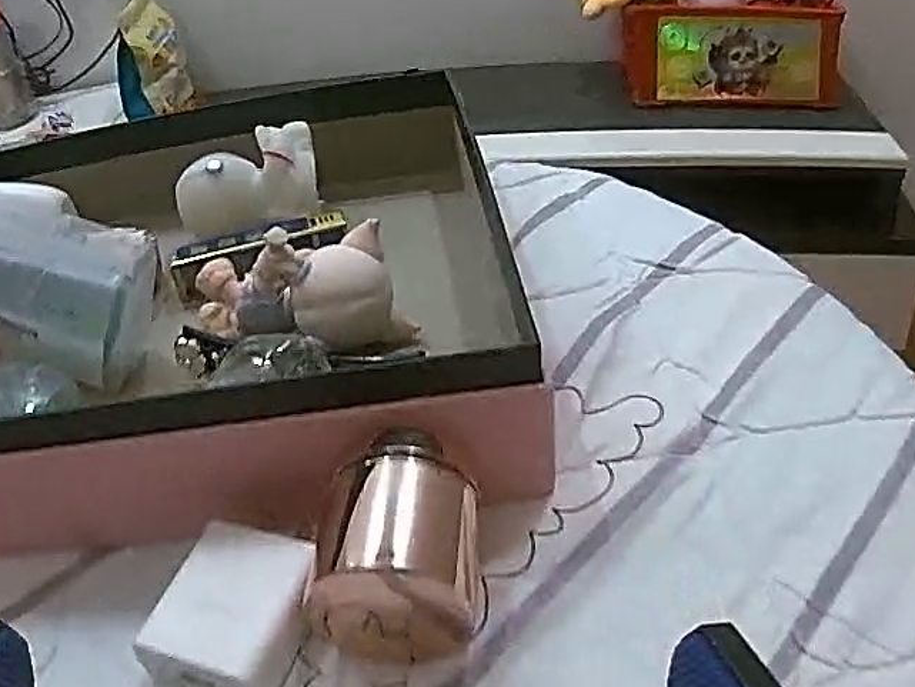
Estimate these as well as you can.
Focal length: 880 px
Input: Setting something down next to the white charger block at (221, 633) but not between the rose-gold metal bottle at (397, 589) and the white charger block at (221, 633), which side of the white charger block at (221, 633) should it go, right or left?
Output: left
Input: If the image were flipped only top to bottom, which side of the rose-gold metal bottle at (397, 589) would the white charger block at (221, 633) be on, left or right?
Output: left
